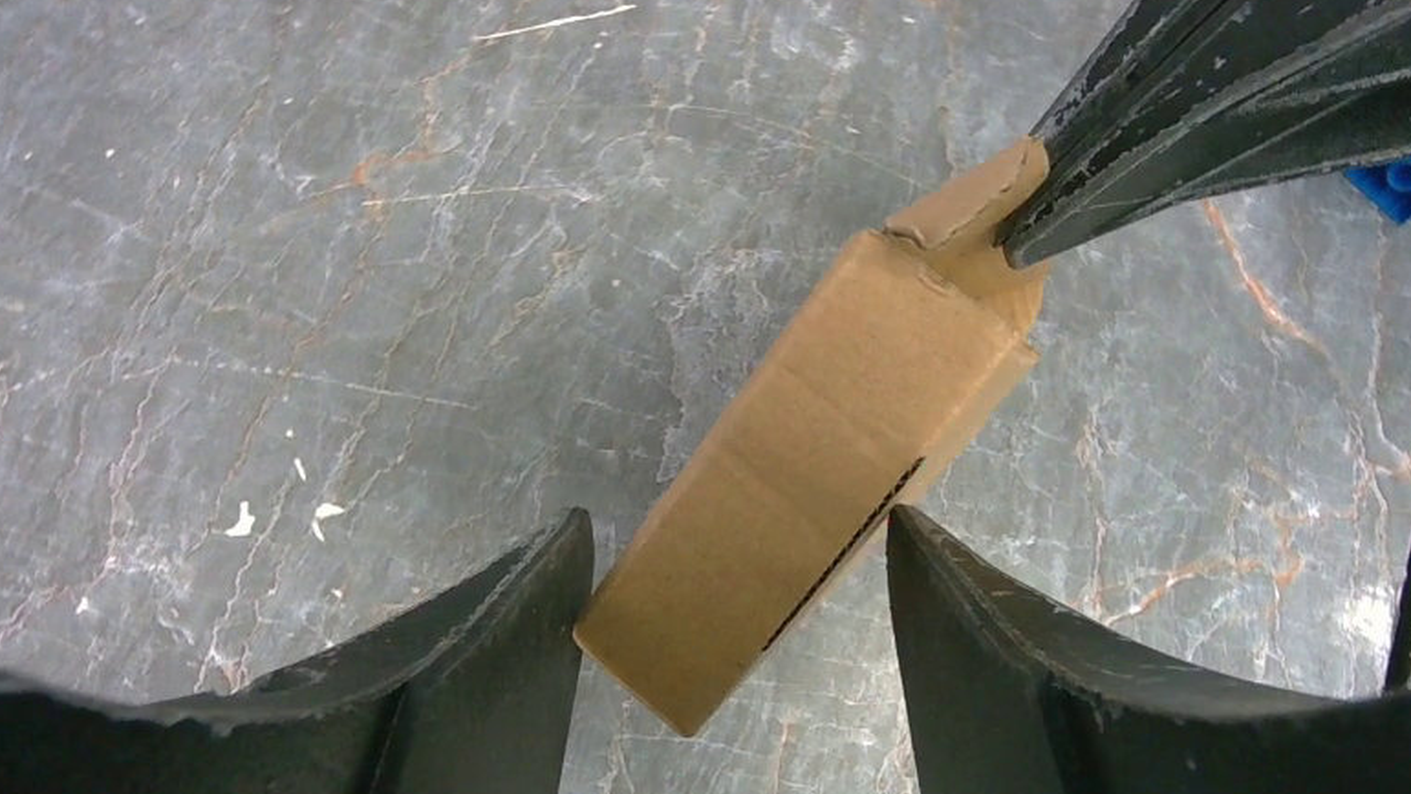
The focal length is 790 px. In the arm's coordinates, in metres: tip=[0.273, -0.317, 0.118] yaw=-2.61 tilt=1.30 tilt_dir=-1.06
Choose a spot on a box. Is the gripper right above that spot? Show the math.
Box: pixel (899, 357)
Where the gripper would land: (737, 527)
Offset right in the picture ≈ 0.018 m
Offset up in the picture ≈ 0.009 m
Picture right, in the arm's axes = (cos(yaw), sin(yaw)) = (cos(-2.61), sin(-2.61)) = (-0.862, -0.507)
Picture up, in the arm's axes = (-sin(yaw), cos(yaw)) = (0.507, -0.862)
Move = offset right * picture right + offset up * picture up = 0.018 * (-0.862, -0.507) + 0.009 * (0.507, -0.862) = (-0.011, -0.017) m
New position = tip + move = (0.273, -0.317) + (-0.011, -0.017) = (0.262, -0.334) m
Distance to move = sqrt((-0.011)^2 + (-0.017)^2) = 0.02025 m
Lined up (within 0.02 m)? 0.02025 >= 0.02, so no
